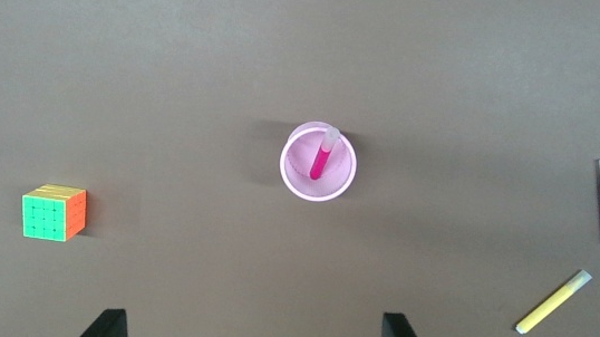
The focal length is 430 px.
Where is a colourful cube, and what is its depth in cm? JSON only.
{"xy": [54, 209], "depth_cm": 58.2}
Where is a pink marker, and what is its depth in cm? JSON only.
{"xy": [331, 134], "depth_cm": 50.7}
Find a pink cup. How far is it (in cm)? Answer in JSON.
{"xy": [299, 151], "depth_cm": 59.4}
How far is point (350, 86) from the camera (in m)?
0.58
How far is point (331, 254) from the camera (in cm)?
63.6
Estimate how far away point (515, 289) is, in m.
0.64
